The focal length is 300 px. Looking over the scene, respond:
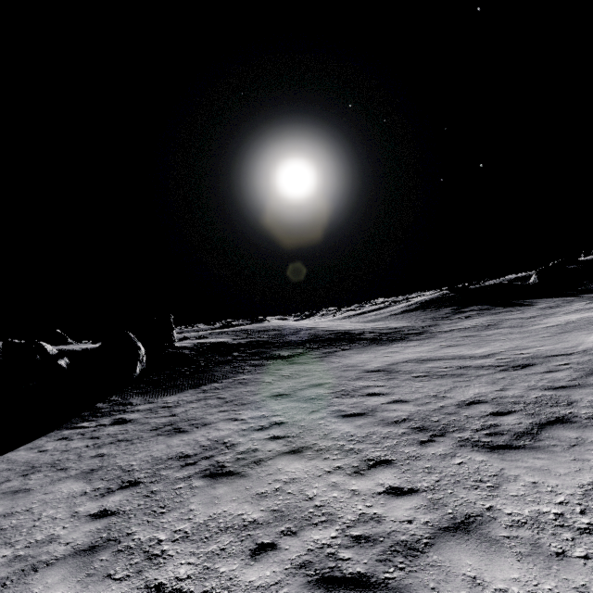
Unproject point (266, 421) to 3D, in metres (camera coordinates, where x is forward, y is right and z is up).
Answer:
(9.82, -1.00, -4.13)

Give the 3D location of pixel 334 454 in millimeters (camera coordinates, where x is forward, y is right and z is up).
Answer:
(6785, 859, -3615)

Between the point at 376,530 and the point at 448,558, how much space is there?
3.21ft

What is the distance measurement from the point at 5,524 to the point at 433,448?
29.9 ft

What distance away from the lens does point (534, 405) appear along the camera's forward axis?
742cm

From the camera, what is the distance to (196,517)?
530 centimetres

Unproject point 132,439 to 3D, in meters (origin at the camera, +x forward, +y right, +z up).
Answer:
(10.25, -5.65, -4.95)

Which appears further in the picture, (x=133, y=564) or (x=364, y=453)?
(x=364, y=453)

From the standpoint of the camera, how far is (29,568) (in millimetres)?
4746

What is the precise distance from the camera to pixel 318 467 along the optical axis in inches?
248

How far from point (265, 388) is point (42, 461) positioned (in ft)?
26.7

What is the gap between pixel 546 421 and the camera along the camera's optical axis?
646cm

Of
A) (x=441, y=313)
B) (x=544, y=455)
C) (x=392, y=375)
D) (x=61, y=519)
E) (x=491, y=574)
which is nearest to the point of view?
(x=491, y=574)

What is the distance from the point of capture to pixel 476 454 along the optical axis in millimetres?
5727

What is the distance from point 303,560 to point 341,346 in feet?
58.1

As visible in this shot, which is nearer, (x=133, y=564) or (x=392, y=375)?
(x=133, y=564)

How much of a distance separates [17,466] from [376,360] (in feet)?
49.0

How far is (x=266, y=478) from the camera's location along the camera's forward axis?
622 centimetres

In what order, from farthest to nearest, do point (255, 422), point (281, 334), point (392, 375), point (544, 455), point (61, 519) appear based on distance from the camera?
point (281, 334)
point (392, 375)
point (255, 422)
point (61, 519)
point (544, 455)

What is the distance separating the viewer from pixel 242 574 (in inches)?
151

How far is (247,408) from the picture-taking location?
38.0 ft

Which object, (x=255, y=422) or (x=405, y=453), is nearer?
(x=405, y=453)

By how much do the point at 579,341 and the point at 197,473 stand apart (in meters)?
15.7
